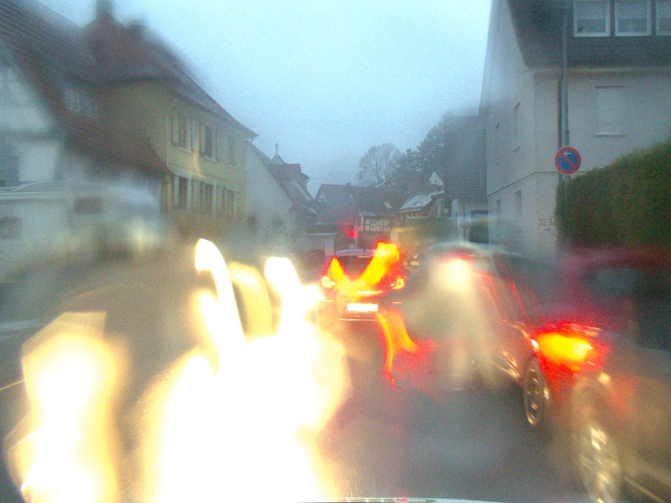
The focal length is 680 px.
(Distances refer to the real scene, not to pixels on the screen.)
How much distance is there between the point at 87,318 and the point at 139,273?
208 cm

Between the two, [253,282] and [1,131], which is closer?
[253,282]

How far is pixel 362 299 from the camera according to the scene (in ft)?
38.0

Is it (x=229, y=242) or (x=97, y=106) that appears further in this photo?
(x=229, y=242)

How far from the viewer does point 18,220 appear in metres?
16.1

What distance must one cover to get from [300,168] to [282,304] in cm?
4578

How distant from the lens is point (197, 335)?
1292 centimetres

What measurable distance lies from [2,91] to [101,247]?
959 cm

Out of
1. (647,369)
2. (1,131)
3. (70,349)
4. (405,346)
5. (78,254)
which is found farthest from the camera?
(1,131)

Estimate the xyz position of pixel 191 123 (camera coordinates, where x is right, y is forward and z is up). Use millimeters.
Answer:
(-6743, 31787, 5711)

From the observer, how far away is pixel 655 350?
326 cm

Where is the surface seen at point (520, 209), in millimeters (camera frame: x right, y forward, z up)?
(6191, 22567, 1332)

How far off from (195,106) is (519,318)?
26.8 metres

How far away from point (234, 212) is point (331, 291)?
2658cm

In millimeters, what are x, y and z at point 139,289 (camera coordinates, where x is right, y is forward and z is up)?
(-4587, 15974, -839)

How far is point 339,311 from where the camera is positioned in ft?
38.2

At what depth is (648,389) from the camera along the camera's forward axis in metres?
3.39

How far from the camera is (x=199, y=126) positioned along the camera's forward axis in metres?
32.8

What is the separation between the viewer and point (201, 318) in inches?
517

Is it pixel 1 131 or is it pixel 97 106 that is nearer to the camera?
pixel 1 131

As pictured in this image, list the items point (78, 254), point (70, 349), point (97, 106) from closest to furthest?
point (70, 349) → point (78, 254) → point (97, 106)

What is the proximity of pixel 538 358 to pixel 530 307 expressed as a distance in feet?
2.14

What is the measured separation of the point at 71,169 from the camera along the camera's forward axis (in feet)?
73.5
